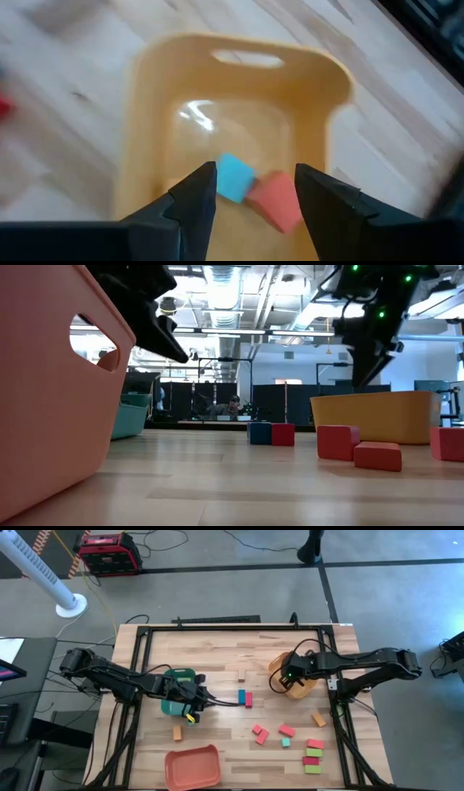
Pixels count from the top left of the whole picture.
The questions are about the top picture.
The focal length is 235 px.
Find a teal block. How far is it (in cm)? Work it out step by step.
Position in the image: (233, 176)
Edge pixels: (220, 195), (242, 160)
Size in the image = sqrt((242 - 220)^2 + (195 - 160)^2) = 41 px
True size ≈ 3.1 cm
Depth = focal length * true size / size in the image = 235 * 3.1 / 41 = 17.8 cm
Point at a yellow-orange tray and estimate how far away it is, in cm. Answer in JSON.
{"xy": [246, 43], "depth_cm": 14.7}
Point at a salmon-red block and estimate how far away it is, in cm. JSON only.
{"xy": [277, 199], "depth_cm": 15.7}
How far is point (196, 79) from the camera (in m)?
0.187
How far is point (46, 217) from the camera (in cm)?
18.1
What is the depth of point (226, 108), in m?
0.215
